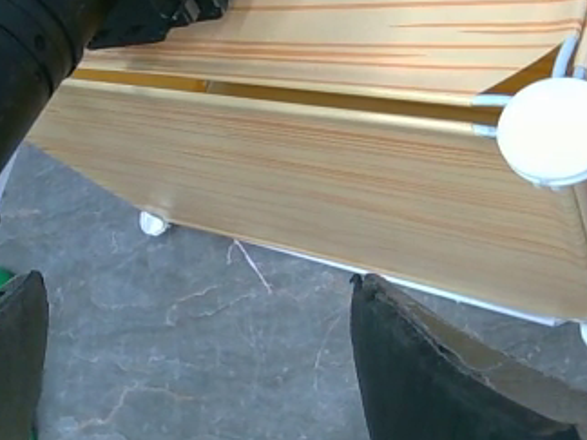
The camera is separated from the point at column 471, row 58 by 26 cm.
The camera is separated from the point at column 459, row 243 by 41 cm.
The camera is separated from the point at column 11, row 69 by 23 cm.
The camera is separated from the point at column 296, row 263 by 62 cm.
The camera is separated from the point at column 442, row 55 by 27 cm.
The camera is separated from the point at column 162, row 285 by 68 cm.
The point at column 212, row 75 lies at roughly 31 cm from the camera.
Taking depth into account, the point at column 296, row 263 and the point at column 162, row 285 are 14 cm apart.
